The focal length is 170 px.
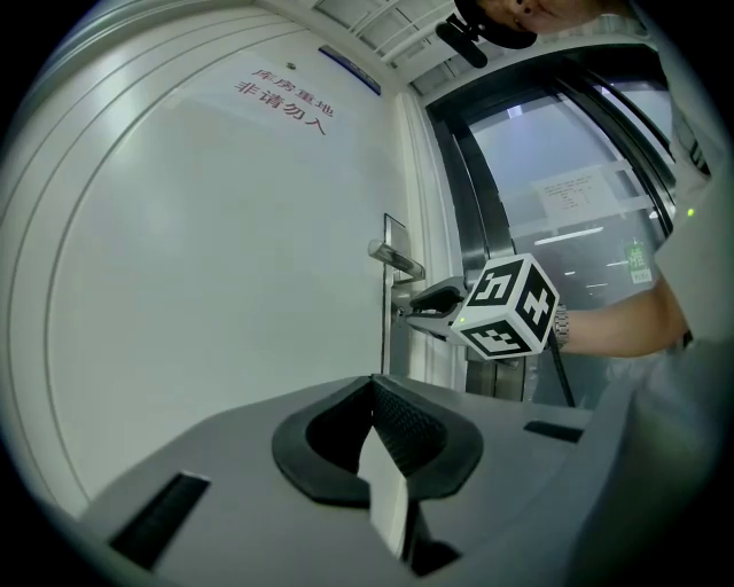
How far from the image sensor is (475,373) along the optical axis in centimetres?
48.0

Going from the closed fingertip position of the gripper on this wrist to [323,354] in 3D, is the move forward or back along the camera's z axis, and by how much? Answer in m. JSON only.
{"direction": "forward", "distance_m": 0.096}

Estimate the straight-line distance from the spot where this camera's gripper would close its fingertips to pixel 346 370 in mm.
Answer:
133

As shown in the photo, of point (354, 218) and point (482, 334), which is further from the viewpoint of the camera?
point (354, 218)

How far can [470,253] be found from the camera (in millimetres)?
582

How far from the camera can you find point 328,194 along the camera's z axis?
0.240 m

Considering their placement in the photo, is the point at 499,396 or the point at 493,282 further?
the point at 499,396

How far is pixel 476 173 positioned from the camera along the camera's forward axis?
669mm

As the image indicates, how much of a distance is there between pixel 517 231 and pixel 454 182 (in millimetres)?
336

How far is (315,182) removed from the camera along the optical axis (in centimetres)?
22.6

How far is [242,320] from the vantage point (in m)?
0.148

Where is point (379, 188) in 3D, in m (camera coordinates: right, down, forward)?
(0.023, -0.213, 0.328)

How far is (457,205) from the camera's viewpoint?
622 millimetres

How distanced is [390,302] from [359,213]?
161mm

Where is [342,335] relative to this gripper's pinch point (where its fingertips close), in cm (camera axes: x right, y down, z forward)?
(-4.2, 0.7, 11.8)

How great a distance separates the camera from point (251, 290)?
0.158m

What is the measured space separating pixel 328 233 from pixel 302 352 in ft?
0.528

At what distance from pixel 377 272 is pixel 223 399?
26.9 cm

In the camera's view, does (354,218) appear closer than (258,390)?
No

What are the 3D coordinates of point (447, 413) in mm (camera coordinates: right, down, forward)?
(33, 51, 59)

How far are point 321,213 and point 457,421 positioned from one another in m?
0.258

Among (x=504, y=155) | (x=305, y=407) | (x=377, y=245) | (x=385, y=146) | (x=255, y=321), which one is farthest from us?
(x=504, y=155)

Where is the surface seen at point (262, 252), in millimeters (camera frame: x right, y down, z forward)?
(-115, -41, 169)

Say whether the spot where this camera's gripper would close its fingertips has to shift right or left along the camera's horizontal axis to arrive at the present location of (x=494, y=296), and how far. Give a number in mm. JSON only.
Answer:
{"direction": "right", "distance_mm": 100}

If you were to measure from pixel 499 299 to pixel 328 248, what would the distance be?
8.09 inches

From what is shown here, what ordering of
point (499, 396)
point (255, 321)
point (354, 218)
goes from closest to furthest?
point (255, 321)
point (354, 218)
point (499, 396)

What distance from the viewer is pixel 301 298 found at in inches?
7.69
